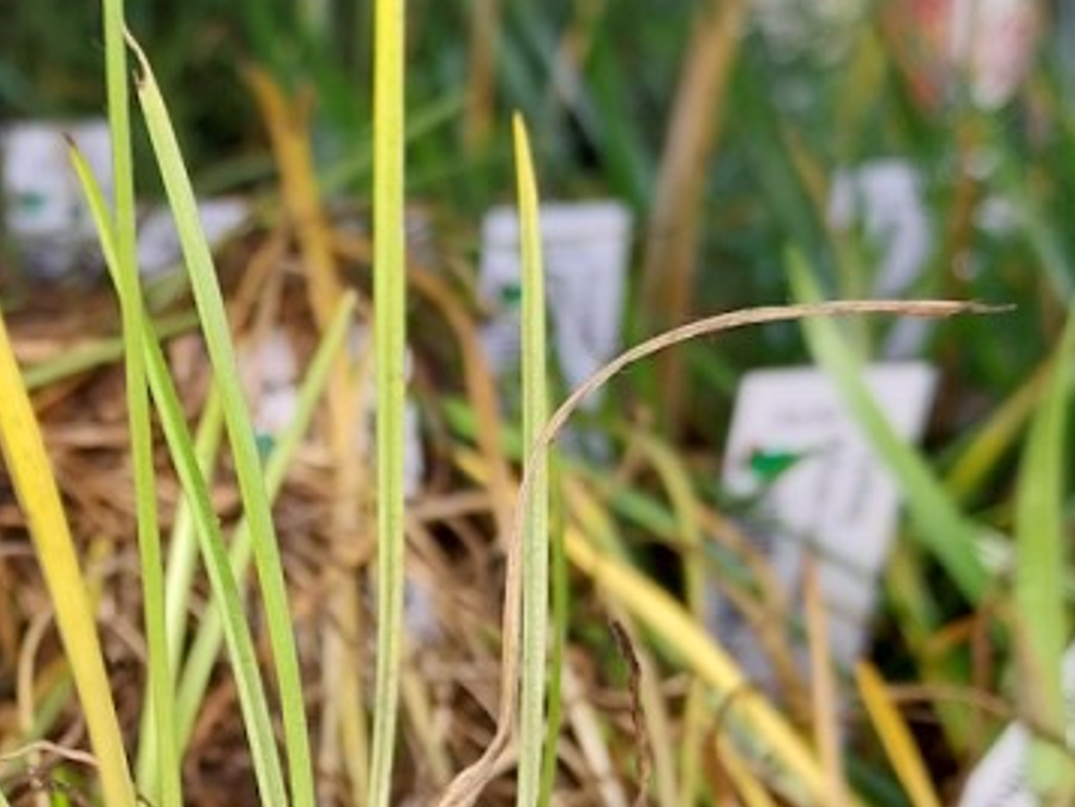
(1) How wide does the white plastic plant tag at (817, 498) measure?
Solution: about 0.029 m
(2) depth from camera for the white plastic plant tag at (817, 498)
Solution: about 0.496 m
